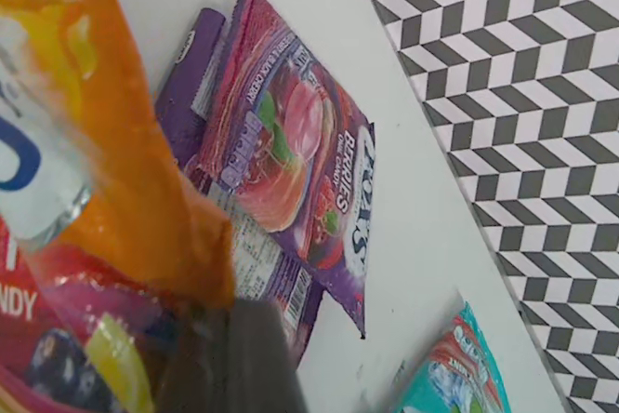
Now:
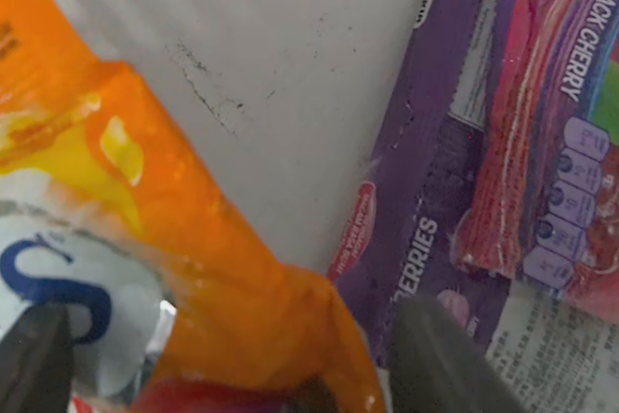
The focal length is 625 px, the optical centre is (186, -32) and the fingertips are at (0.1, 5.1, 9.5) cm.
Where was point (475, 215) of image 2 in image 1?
[203, 148]
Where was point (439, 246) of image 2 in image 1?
[183, 164]
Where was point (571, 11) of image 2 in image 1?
[253, 66]
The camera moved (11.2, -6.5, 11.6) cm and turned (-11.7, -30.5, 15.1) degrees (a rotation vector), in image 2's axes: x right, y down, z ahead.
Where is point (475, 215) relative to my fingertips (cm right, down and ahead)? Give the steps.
Match in image 1: (203, 148)
Lens distortion: small
With the camera's turn undone = (203, 148) rotated by (11.7, 30.5, -15.1) degrees = (606, -26)
Parallax in y = -26 - 215 = -241 px
Pixels from centre = -26 - (-32) = 6 px
Depth = (focal length * move down - pixels from centre * move ahead) / parallax = (625 * (-6.5) - 6 * 11.6) / (-241) = (-4062.5 - 69.6) / (-241) = -4132.1 / (-241) = 17.1 cm
Right of the camera ~ 7.8 cm
Down from the camera ~ 6.3 cm
Offset = (right, down, depth) - fingertips = (7.8, 6.3, 17.1) - (0.1, 5.1, 9.5) = (7.7, 1.2, 7.6) cm
Between the fingers? no
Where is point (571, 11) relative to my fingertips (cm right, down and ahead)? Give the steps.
Match in image 1: (253, 66)
Lens distortion: small
With the camera's turn undone = (253, 66) rotated by (11.7, 30.5, -15.1) degrees = (657, -134)
Parallax in y = -134 - 11 = -145 px
Pixels from centre = -134 - (-32) = -102 px
Depth = (focal length * move down - pixels from centre * move ahead) / parallax = (625 * (-6.5) - (-102) * 11.6) / (-145) = (-4062.5 - (-1183.2)) / (-145) = -2879.3 / (-145) = 19.9 cm
Right of the camera = (x - centre x) * depth / focal length = (571 - 186) * 19.9 / 625 = 12.3 cm
Down from the camera = (y - centre y) * depth / focal length = (11 - (-32)) * 19.9 / 625 = 1.4 cm
Offset = (right, down, depth) - fingertips = (12.3, 1.4, 19.9) - (0.1, 5.1, 9.5) = (12.2, -3.7, 10.4) cm
Between the fingers? no
